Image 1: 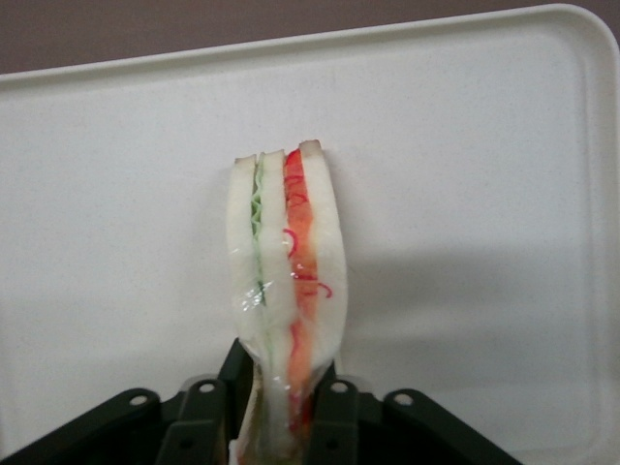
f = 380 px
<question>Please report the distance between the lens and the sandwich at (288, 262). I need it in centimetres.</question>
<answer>That's 13.3 cm.</answer>
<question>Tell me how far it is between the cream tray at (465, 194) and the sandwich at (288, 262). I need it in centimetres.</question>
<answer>Looks like 12.6 cm.</answer>
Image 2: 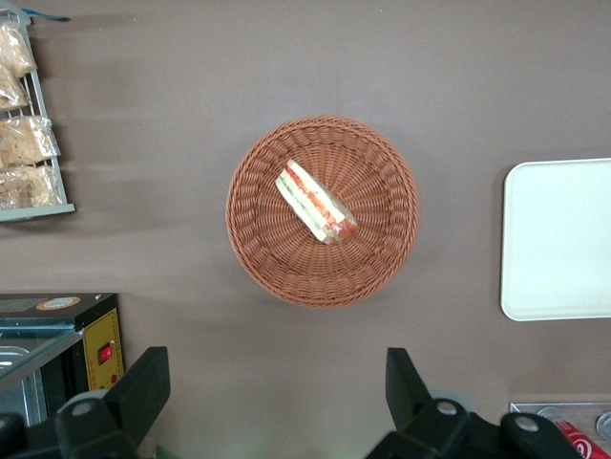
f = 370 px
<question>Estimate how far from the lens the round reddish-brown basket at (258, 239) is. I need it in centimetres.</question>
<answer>Maybe 60.6 cm.</answer>
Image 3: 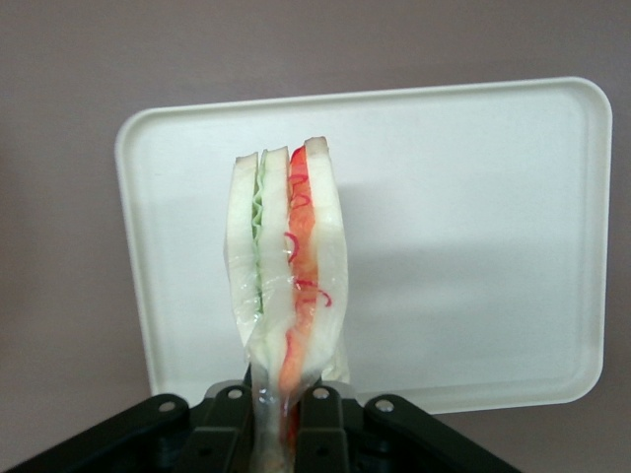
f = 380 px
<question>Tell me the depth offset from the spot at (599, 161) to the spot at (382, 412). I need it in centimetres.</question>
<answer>Just about -19.9 cm.</answer>
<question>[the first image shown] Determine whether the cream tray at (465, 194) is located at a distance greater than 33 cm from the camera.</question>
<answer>No</answer>
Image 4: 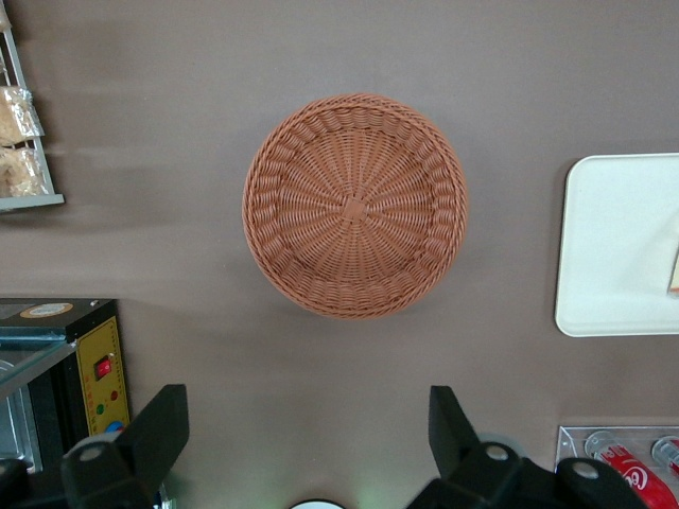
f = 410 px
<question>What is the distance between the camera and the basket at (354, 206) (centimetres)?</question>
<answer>The camera is 57.3 cm from the basket at (354, 206).</answer>
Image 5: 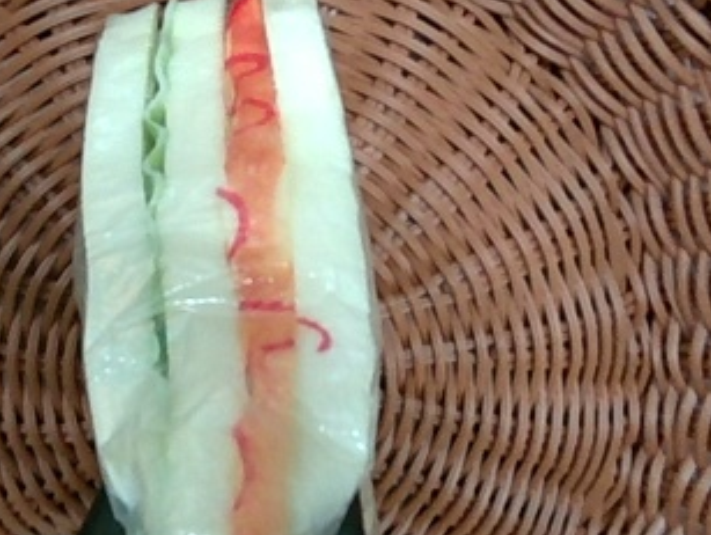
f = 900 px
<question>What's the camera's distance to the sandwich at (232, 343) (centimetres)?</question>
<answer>It's 13.9 cm away.</answer>
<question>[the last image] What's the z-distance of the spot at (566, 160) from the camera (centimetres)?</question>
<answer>The spot at (566, 160) sits about 22.5 cm away.</answer>
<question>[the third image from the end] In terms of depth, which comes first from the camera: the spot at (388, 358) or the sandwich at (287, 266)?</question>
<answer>The sandwich at (287, 266) is closer.</answer>
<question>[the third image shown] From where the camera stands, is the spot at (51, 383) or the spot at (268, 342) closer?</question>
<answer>Closer: the spot at (268, 342)</answer>
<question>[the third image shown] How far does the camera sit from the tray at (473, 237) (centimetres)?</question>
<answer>Its depth is about 31.3 cm.</answer>
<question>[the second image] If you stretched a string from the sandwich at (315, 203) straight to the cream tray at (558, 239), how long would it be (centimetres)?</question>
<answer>That's roughly 41.9 cm.</answer>
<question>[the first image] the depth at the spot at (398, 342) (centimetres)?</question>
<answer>The spot at (398, 342) sits about 21.8 cm away.</answer>
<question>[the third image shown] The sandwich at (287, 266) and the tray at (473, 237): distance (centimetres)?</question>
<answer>I'd say 22.0 cm.</answer>
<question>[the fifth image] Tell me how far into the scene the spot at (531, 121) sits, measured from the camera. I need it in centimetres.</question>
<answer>The camera is 22.2 cm from the spot at (531, 121).</answer>
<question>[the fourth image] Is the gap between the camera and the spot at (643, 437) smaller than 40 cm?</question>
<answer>No</answer>
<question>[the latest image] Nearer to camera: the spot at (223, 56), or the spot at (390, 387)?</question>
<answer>The spot at (223, 56) is the nearer one.</answer>
